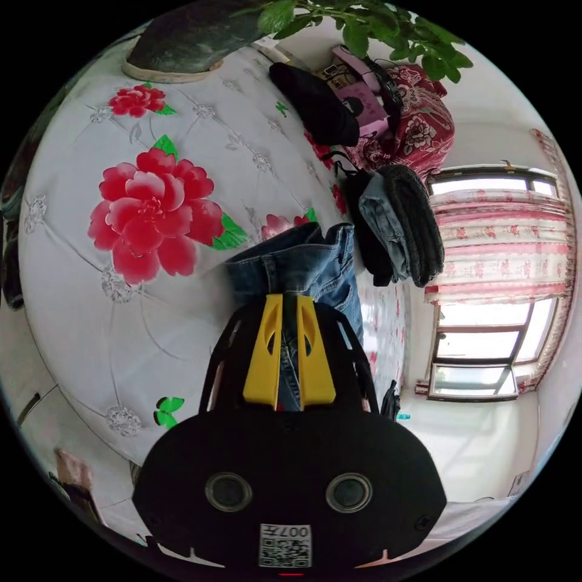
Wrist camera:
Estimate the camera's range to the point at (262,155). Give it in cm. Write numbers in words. twenty centimetres
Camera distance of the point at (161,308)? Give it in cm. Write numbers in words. twelve centimetres
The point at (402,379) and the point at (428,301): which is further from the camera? the point at (402,379)
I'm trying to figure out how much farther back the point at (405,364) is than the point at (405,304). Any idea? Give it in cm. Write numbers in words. thirty-six centimetres
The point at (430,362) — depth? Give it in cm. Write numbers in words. one hundred seventy-nine centimetres
